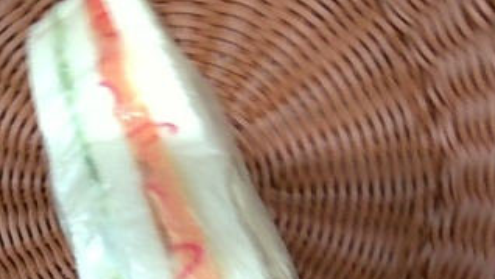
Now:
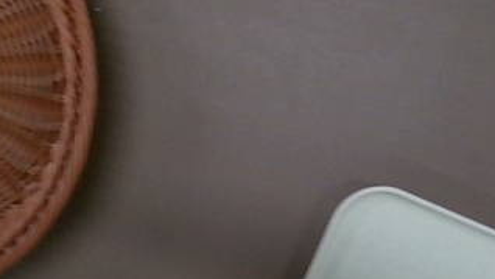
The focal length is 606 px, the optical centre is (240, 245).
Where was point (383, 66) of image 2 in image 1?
out of view
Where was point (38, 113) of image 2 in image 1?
[401, 176]
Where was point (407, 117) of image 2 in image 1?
out of view
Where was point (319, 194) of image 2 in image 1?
out of view
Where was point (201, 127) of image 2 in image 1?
out of view
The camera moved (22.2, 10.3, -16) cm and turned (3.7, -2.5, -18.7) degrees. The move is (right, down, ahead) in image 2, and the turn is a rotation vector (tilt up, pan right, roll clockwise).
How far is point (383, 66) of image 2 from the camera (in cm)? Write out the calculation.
Match in image 1: out of view, so can't triangulate
Depth ≈ 39.1 cm
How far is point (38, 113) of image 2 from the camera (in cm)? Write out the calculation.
Match in image 1: (401, 176)
Lens distortion: small
With the camera's turn undone = (401, 176) rotated by (-3.7, 2.5, 18.7) degrees = (436, 274)
Shift in x = 436 − 38 = 398 px
Pixels from centre = 436 − 240 = 196 px
Depth = (focal length × move right − pixels from centre × move ahead) / shift = (606 × 22.2 − 196 × (-16)) / 398 = (13453.2 − (-3136)) / 398 = 16589.2 / 398 = 41.7 cm
